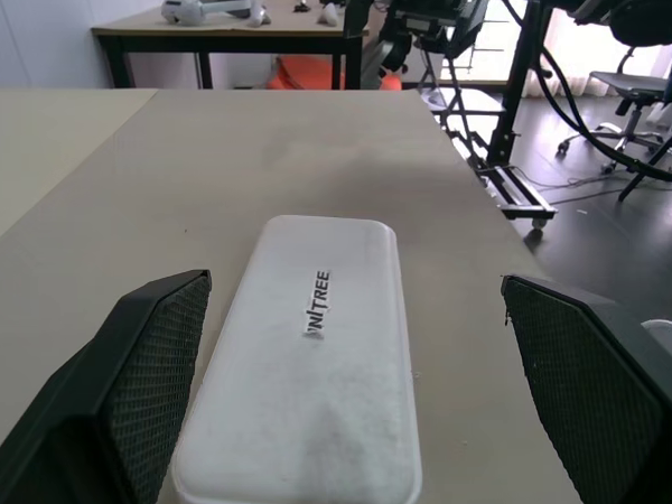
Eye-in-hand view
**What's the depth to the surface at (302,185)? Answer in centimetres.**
41.5 cm.

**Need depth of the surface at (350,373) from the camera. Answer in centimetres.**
18.5 cm.

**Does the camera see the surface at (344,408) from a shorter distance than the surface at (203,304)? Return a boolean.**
False

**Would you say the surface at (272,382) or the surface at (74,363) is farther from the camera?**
The surface at (272,382).

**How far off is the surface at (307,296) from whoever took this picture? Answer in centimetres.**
22.9 cm.

